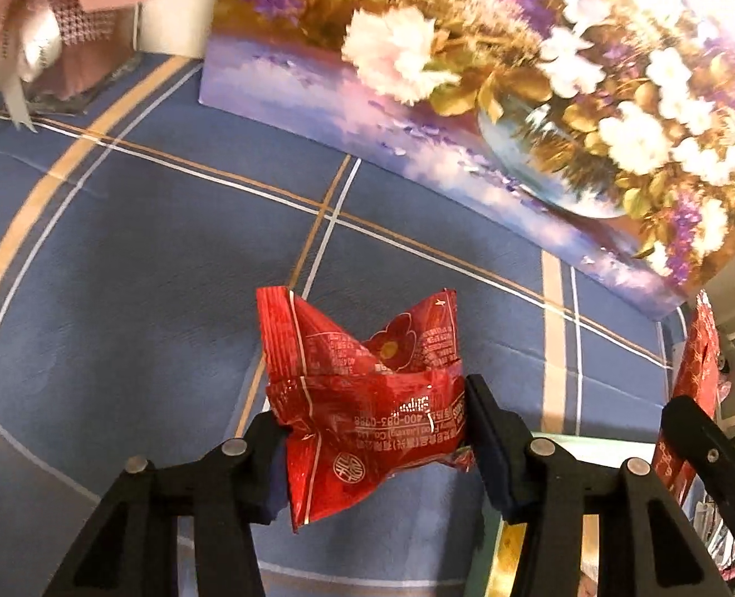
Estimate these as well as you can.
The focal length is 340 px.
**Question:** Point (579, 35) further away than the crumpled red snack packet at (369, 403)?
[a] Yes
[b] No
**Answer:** a

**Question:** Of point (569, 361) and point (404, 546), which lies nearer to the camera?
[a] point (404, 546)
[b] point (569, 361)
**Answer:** a

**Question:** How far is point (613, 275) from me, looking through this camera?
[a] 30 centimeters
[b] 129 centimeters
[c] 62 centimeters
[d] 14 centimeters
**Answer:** a

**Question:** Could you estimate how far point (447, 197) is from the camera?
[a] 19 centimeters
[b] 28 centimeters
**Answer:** b

